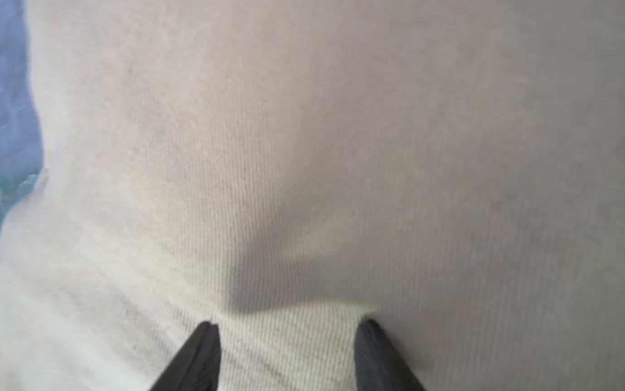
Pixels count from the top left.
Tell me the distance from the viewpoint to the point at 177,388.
Approx. 6.7 cm
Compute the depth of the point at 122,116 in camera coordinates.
Approx. 10.5 cm
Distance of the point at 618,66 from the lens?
Approx. 6.8 cm
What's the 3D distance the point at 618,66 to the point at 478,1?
Approx. 3.0 cm
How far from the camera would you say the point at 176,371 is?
Approx. 7.1 cm
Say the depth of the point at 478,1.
Approx. 7.1 cm
